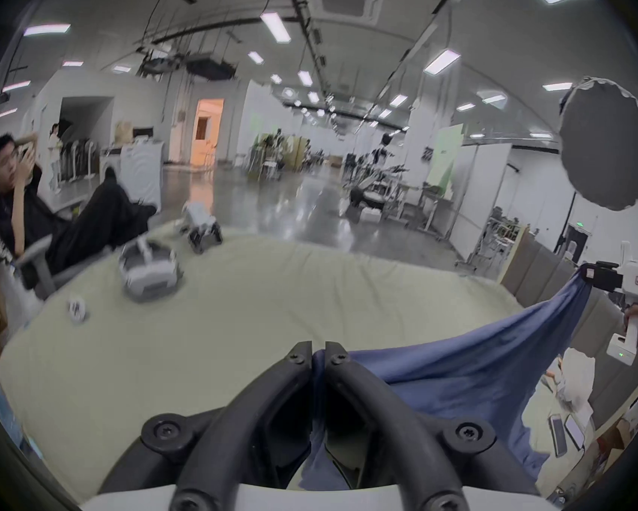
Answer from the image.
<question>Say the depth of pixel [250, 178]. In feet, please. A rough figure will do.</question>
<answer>16</answer>
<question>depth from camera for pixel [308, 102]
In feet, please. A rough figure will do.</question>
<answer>20</answer>
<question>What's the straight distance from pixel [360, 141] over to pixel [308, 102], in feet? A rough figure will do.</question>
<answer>7</answer>
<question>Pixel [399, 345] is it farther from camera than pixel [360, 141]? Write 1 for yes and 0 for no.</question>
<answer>0</answer>
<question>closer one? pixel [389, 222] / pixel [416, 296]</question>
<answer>pixel [416, 296]</answer>
